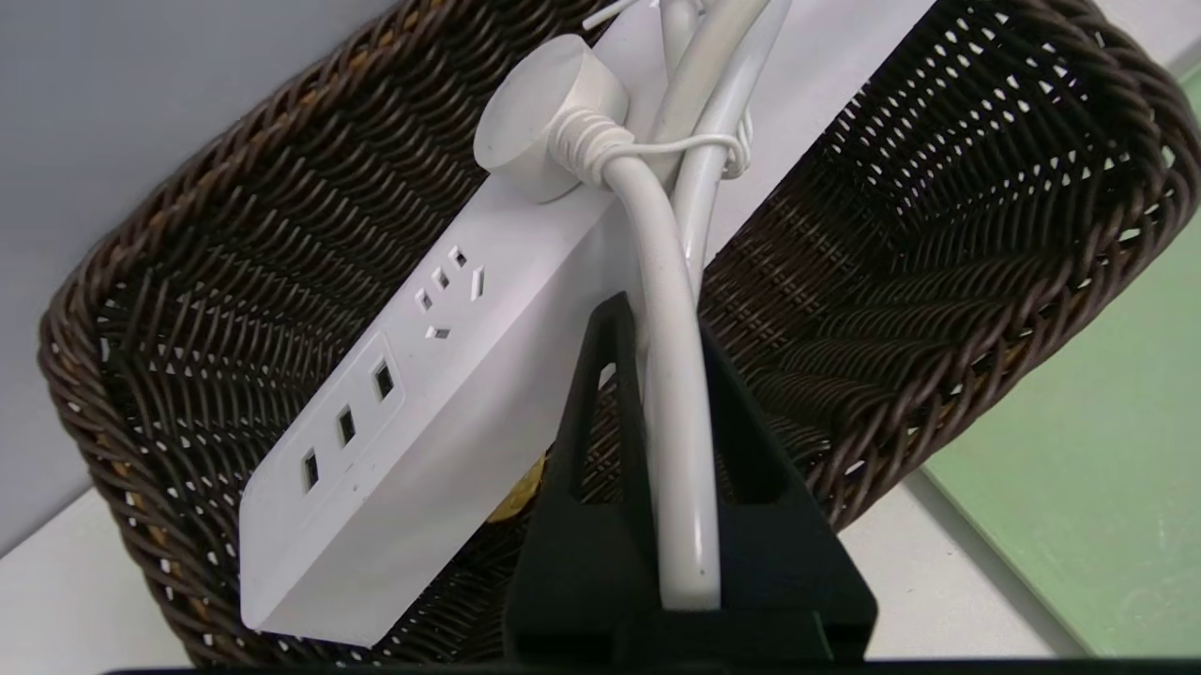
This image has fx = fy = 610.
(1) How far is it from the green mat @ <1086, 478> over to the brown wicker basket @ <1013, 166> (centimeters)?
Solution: 12.7
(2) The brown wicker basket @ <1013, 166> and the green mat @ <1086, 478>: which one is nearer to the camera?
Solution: brown wicker basket
